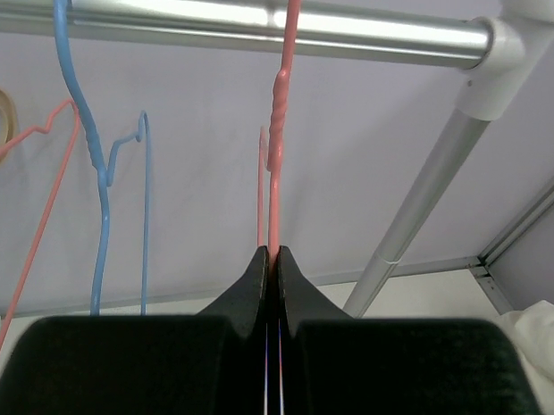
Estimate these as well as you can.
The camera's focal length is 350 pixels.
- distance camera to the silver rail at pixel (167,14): 12.5 centimeters
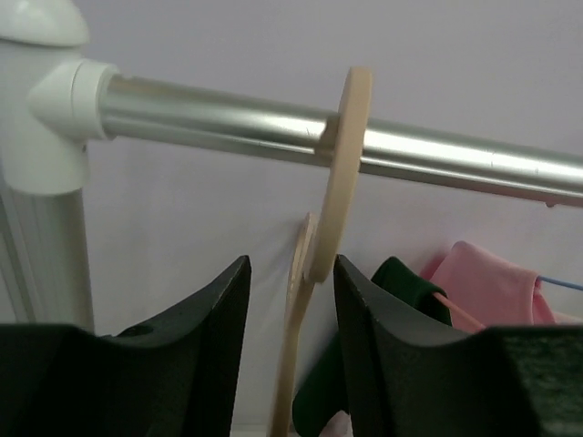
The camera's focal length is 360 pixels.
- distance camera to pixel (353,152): 9.7 centimeters
